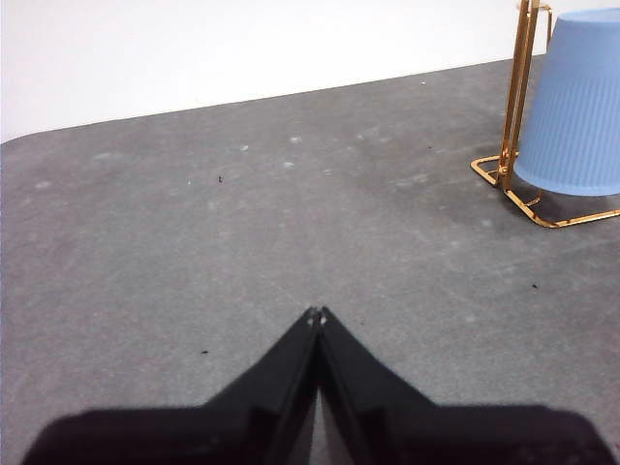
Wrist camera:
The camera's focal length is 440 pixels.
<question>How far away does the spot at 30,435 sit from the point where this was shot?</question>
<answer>24.5cm</answer>
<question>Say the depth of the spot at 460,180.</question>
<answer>42.3cm</answer>
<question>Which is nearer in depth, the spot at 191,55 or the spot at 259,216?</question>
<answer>the spot at 259,216</answer>
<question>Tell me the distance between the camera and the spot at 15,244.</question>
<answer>41.1cm</answer>
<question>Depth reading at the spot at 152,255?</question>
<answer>37.5cm</answer>
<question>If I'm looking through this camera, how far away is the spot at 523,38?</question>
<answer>33.7cm</answer>
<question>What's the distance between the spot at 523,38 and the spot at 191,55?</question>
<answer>48.4cm</answer>
